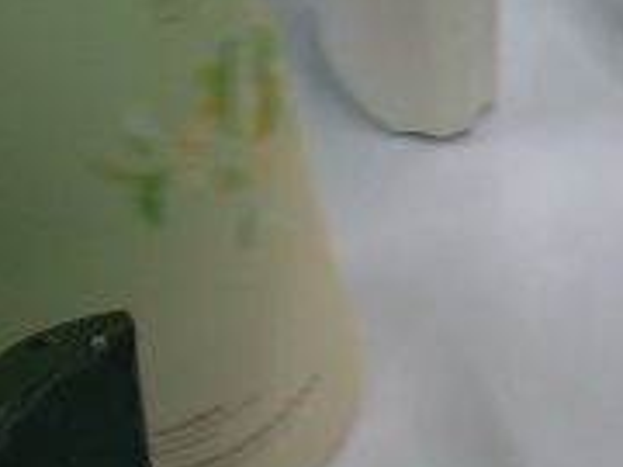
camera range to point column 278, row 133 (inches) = 5.2
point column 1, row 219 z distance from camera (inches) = 4.0
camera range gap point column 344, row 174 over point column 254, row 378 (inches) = 4.2
